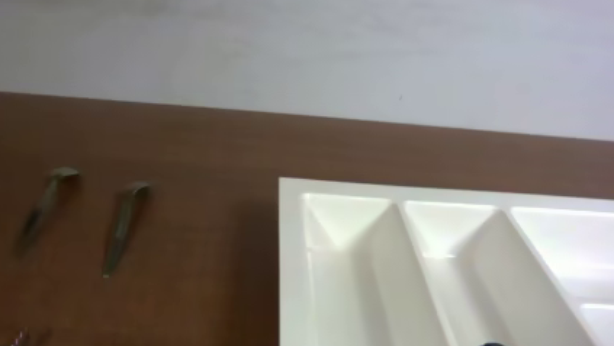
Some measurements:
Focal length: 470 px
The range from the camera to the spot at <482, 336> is 32.6 centimetres.
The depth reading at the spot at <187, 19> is 57.0 centimetres.
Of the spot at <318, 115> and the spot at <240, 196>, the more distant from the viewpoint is the spot at <318, 115>.
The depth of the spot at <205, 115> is 59.5 centimetres.
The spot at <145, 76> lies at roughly 59.8 centimetres from the camera.
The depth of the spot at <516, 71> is 61.3 centimetres.
